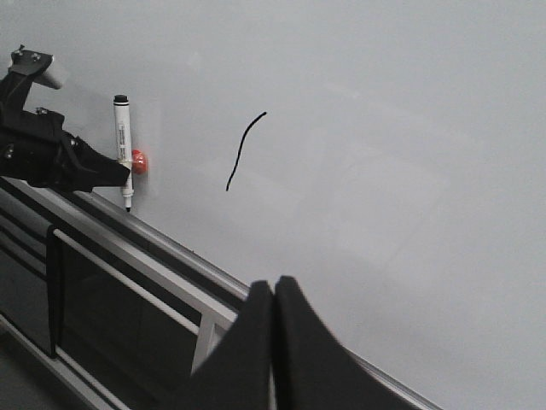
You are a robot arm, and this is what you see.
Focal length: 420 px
Am I right that point column 278, row 355 is closer to the camera than point column 274, row 65, or not?
Yes.

How far does the camera sit from point column 299, row 365?
2.9 inches.

How much is the distance from point column 116, row 211 to point column 219, row 132?
8.4 inches.

between point column 127, row 193 and point column 219, row 132 which is further from camera
Point column 127, row 193.

What's the 3D distance point column 127, row 193 to point column 278, row 355?
17.0 inches.

depth of point column 116, row 211
21.3 inches.

Based on this photo, what's the distance between point column 274, row 65 and point column 273, row 105?
1.3 inches.

